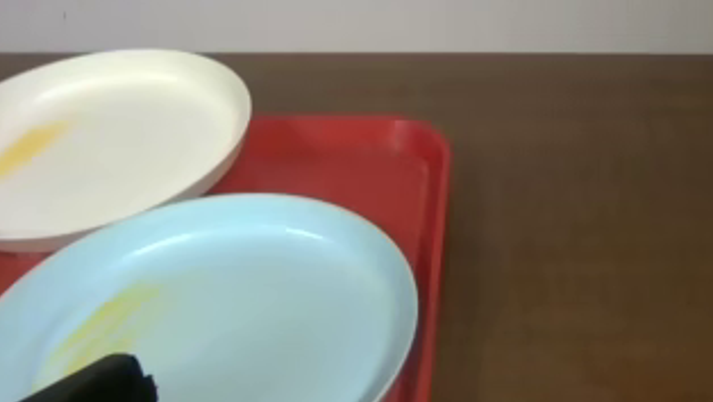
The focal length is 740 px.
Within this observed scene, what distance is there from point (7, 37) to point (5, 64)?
3.2cm

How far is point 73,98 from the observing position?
1.749ft

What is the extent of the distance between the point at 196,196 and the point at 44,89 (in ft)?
0.515

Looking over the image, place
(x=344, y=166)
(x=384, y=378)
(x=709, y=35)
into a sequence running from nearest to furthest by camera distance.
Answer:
(x=384, y=378), (x=344, y=166), (x=709, y=35)

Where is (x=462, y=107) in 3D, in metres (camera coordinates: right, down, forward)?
(0.078, -0.069, 0.536)

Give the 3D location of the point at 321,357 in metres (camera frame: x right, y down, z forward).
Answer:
(-0.013, 0.068, 0.341)

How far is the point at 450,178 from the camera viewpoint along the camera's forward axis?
18.14 inches

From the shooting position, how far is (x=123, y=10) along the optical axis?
2.111 ft

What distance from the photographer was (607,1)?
56.9 cm

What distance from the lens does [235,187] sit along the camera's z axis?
0.470 m

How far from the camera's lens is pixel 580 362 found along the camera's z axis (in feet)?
1.079

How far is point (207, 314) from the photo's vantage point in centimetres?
37.2

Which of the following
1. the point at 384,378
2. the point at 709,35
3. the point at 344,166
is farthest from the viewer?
the point at 709,35

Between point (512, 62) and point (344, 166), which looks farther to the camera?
point (512, 62)

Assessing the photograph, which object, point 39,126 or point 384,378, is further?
point 39,126

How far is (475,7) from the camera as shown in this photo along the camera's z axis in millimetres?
592

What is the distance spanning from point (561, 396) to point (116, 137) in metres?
0.331

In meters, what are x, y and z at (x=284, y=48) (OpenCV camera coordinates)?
(-0.058, -0.130, 0.640)

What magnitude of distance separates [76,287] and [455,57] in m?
0.346

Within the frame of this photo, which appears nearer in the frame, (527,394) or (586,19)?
(527,394)

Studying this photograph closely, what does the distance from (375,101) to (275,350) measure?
0.253 meters

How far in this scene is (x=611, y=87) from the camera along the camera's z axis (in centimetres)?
54.2

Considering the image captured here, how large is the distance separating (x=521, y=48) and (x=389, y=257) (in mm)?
311
